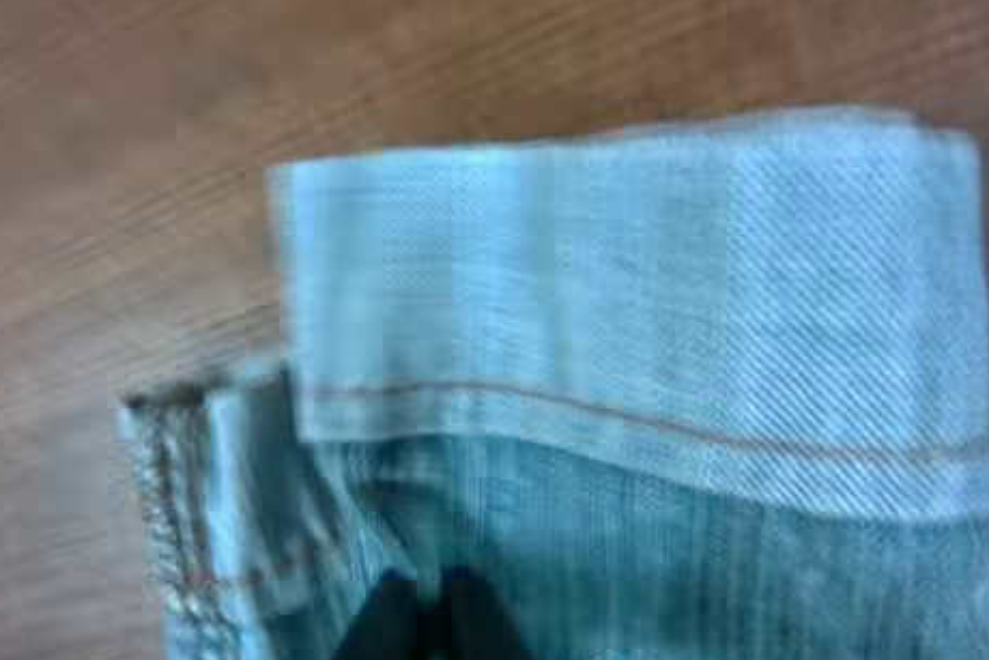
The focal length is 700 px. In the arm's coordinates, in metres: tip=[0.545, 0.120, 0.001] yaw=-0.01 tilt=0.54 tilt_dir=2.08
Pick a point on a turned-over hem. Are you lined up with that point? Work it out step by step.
Turned-over hem: at (626, 284)
Spot straight below the gripper: (464, 579)
Gap right in the picture ≈ 0.025 m
Gap up in the picture ≈ 0.041 m
Picture right, in the arm's axes = (cos(yaw), sin(yaw)) = (cos(-0.01), sin(-0.01)) = (1.000, -0.010)
Picture up, in the arm's axes = (-sin(yaw), cos(yaw)) = (0.010, 1.000)
Move = gap right · picture right + gap up · picture up = 0.025 · (1.000, -0.010) + 0.041 · (0.010, 1.000) = (0.025, 0.041) m
New position = tip + move = (0.545, 0.120) + (0.025, 0.041) = (0.570, 0.161) m
Distance to move = √(0.025² + 0.041²) = 0.048 m
Lined up (within 0.02 m)? 0.048 ≥ 0.02, so no
